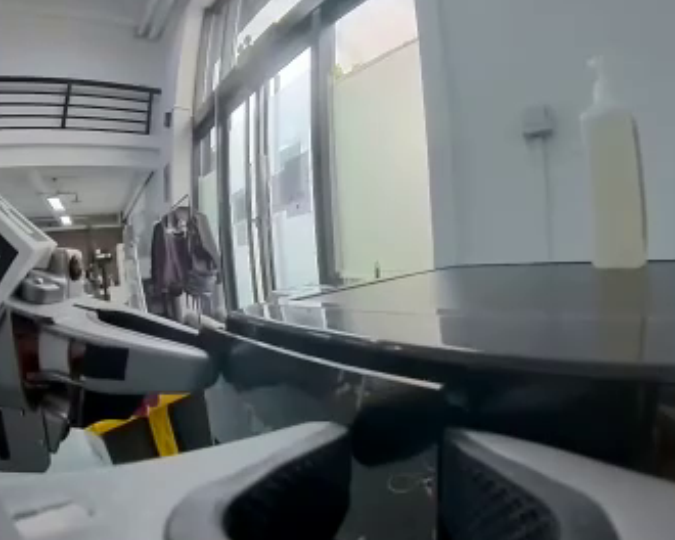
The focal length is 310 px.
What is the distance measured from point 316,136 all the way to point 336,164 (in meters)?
0.24

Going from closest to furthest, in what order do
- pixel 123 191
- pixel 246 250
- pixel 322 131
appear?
pixel 322 131 < pixel 246 250 < pixel 123 191

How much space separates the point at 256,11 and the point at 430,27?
2.73 meters

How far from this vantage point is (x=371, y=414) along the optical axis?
102mm

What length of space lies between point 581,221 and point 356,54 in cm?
167.0

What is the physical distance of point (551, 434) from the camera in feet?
0.22

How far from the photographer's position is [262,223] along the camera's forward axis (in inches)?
100.34

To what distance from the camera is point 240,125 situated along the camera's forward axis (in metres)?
2.85

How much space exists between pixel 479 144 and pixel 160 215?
4.56 meters

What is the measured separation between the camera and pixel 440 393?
0.296 ft

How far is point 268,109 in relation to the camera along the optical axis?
245.3 cm

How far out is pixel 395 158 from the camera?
1513 mm

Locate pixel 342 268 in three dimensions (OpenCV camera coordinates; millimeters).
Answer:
(29, -6, 1903)

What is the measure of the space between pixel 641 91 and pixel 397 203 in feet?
3.73

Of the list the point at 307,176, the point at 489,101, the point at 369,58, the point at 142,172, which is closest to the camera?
the point at 489,101

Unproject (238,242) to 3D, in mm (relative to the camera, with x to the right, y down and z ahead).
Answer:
(-967, -267, 3012)

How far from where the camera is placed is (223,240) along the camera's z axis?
312.3cm

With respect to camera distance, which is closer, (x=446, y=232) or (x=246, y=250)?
(x=446, y=232)

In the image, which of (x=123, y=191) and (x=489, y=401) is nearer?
(x=489, y=401)

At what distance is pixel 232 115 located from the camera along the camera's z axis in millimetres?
2993

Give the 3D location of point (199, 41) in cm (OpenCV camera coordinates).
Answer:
(-204.5, -316.3, 374.6)

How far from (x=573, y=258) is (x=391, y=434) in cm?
83.4
